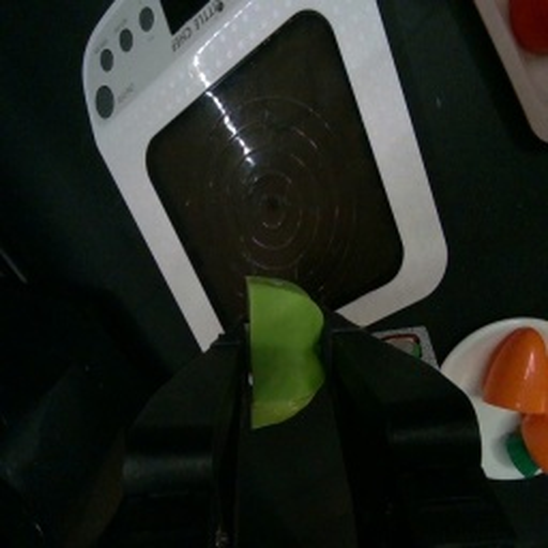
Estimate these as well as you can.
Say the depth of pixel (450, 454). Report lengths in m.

0.072 m or so.

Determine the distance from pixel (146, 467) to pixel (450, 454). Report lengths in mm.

Around 65 mm, point to point.

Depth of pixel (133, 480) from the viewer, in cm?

That's 6.9 cm.

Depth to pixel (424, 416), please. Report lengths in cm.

Approximately 7.3 cm.

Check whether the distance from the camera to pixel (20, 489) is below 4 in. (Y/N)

N

